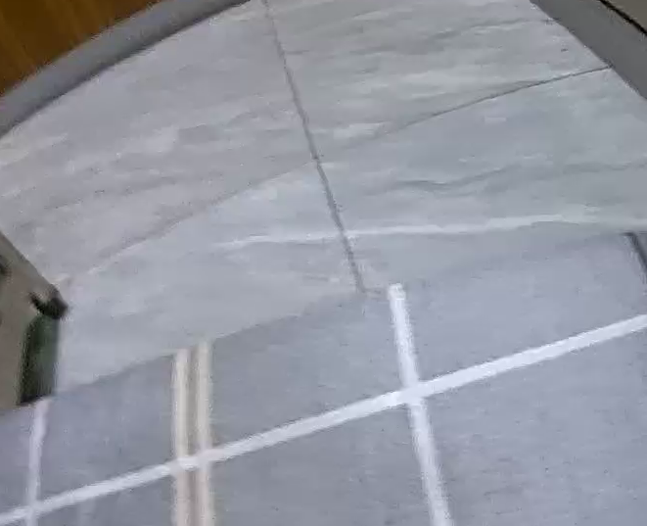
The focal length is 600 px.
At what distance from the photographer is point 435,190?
717 mm

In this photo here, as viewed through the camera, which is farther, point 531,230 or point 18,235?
point 18,235

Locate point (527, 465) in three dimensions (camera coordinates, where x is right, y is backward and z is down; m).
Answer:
(0.089, -0.243, 0.088)

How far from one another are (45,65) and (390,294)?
135.1 cm

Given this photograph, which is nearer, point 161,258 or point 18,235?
point 161,258

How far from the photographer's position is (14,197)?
1149 mm

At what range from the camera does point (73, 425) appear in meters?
0.353

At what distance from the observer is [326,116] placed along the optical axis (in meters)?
0.901

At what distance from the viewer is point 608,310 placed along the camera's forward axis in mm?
277

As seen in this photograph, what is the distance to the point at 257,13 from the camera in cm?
129.0

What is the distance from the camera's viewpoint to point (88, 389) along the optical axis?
0.367 m

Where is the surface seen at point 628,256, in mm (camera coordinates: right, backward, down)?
(160, -294, -9)

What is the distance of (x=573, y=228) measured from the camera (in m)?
0.616

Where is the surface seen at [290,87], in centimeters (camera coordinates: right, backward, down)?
(-6.4, -99.6, -29.8)

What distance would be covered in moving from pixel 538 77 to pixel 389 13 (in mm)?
391

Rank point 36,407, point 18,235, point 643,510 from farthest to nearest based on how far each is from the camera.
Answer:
point 18,235 > point 36,407 > point 643,510

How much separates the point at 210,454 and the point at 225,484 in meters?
0.020

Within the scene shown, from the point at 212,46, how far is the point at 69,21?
389 mm

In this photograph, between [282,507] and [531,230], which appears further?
[531,230]

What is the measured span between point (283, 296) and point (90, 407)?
345mm

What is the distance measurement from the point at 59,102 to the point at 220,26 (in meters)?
0.444

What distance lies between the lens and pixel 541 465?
24.0 cm

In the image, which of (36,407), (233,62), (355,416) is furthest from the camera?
(233,62)
